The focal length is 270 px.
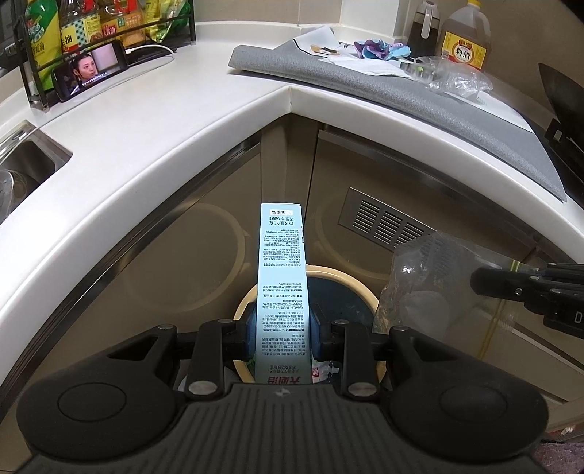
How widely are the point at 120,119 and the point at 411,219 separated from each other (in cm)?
38.9

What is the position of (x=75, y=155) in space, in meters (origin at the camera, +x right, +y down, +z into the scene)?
(-0.218, -0.096, 0.192)

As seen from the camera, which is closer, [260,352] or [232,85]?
[260,352]

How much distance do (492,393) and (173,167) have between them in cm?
24.6

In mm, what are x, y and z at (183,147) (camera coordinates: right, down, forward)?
(-93, -89, 206)

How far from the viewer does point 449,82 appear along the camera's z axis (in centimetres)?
31.7

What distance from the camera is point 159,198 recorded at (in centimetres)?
21.1

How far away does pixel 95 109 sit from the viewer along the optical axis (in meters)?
0.260

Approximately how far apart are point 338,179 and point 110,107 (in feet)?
1.119

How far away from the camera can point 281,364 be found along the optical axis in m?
0.119

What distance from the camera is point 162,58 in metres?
0.414

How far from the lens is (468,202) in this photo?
0.928 feet

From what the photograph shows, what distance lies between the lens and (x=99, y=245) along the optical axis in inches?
6.66

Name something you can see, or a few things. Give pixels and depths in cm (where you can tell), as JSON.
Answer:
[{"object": "crumpled clear plastic bag", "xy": [420, 277]}, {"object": "cream-rimmed trash bin", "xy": [360, 292], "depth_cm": 48.8}, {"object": "long pale-blue carton", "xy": [282, 277], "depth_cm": 14.4}, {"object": "bench", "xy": [175, 120], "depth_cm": 22.3}]

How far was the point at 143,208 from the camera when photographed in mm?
198

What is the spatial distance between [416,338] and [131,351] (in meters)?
0.100

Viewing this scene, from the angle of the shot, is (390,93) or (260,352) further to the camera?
(390,93)
